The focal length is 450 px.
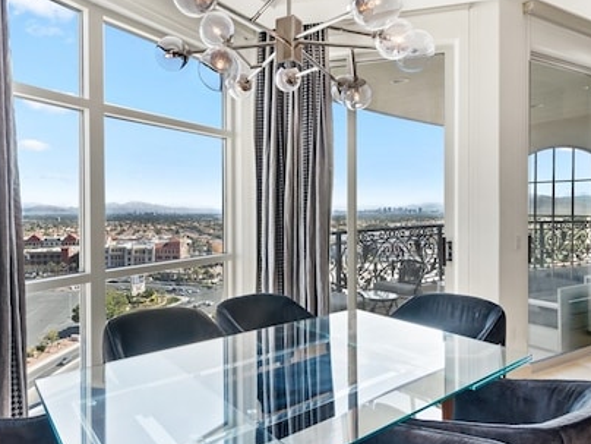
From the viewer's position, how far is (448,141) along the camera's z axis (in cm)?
345

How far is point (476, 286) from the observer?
336cm

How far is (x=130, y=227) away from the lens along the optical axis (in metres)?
2.76

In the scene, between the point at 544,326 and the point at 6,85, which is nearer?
the point at 6,85

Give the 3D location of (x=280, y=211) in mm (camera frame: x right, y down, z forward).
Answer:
(-126, -79, 3360)

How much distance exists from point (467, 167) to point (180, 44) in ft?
7.87

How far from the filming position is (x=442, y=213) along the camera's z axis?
350cm

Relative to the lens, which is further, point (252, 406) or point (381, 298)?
point (381, 298)

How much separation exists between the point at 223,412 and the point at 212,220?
209 cm

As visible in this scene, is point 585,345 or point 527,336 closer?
point 527,336

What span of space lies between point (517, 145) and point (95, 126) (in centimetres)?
286

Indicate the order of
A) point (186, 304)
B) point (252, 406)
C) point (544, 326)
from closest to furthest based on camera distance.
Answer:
1. point (252, 406)
2. point (186, 304)
3. point (544, 326)

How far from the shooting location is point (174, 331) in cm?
217

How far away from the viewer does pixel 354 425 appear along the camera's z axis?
1.39 metres

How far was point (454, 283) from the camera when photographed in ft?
11.4

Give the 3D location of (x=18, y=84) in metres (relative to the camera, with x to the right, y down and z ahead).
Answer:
(-1.38, -0.68, 2.10)

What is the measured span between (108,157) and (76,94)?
0.40 meters

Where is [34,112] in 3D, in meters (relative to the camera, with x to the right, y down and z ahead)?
(-1.35, -0.57, 2.21)

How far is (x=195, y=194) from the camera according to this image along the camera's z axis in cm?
324

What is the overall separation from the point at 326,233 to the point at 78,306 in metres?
1.80

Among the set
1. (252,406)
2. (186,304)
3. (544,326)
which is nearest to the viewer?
(252,406)

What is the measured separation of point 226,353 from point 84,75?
173cm

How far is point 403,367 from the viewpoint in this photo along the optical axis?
190 cm
